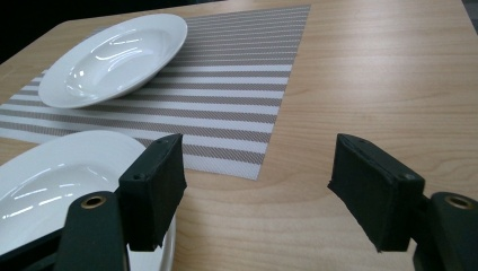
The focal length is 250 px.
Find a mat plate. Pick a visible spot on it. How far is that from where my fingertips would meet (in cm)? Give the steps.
Where the fingertips would meet: at (257, 149), depth: about 11.2 cm
Mat plate: at (113, 55), depth: about 38.3 cm
Forward = object depth - fingertip depth = 38.3 - 11.2 = 27.1 cm
Right of the fingertips: about -20.6 cm
Down from the fingertips: about -13.1 cm
Distance = sqrt(forward^2 + right^2 + down^2) = sqrt(27.1^2 + (-20.6)^2 + (-13.1)^2) = 36.5 cm
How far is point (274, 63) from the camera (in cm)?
29.0
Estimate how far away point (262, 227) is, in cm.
17.2
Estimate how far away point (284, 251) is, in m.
0.159
